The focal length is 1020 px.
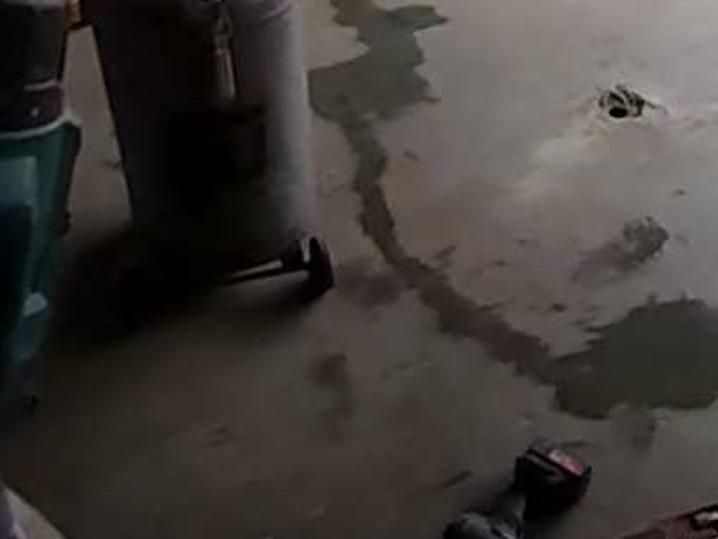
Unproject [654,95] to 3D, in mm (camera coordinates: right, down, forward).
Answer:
(837, -495, 2805)

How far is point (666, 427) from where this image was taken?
1.916 meters

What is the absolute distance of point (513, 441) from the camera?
192.7 cm

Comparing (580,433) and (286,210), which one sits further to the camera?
(286,210)

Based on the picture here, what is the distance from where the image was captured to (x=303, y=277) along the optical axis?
2229mm

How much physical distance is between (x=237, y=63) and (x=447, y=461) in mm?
828

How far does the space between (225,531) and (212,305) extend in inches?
20.87

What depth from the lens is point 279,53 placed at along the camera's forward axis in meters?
1.884

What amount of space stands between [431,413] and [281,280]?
0.459 metres

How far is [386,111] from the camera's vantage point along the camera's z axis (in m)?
2.645

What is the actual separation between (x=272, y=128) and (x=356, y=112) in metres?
0.716

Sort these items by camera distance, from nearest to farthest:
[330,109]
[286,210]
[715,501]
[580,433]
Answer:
[715,501] < [580,433] < [286,210] < [330,109]

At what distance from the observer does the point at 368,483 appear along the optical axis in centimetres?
189.2

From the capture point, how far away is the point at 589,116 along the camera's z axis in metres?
2.741

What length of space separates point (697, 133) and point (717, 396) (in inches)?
37.97

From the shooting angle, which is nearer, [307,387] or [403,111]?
[307,387]

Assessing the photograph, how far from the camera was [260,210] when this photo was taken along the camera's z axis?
2.137 meters

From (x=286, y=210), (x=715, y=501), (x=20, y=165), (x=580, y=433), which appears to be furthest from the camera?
(x=286, y=210)

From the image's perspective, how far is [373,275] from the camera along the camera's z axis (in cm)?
224.4

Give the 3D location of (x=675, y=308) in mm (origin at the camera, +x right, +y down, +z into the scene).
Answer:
(697, 89, 2190)

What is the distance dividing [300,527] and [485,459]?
0.359 meters

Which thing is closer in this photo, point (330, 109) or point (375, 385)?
point (375, 385)

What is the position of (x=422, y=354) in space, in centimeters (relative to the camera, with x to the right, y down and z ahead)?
(13.4, 17.7, 213.1)
